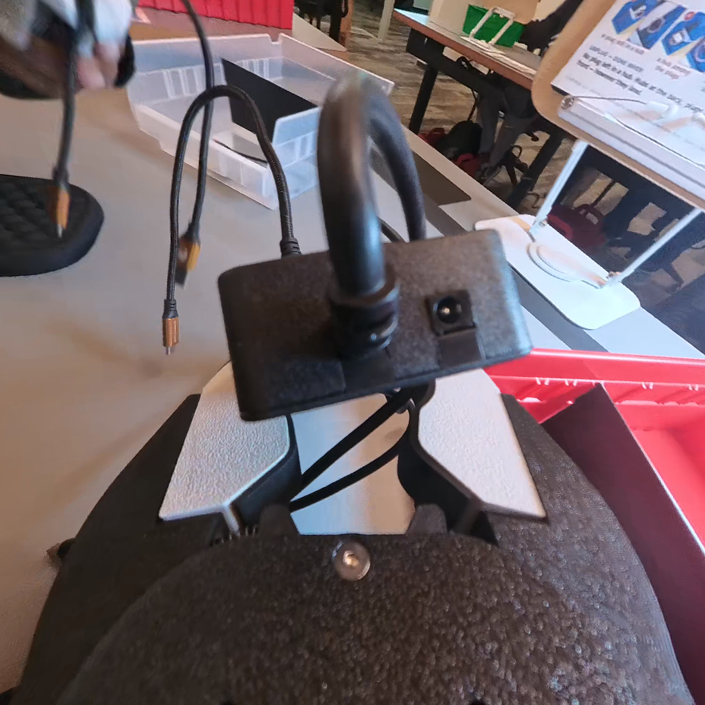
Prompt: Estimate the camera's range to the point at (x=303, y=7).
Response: 2717 mm

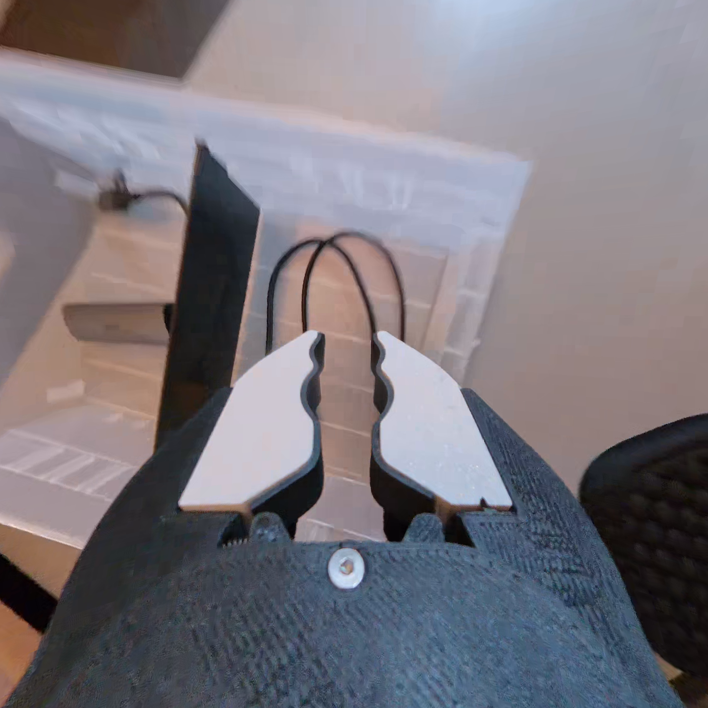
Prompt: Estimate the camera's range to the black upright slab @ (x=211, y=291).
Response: 177 mm

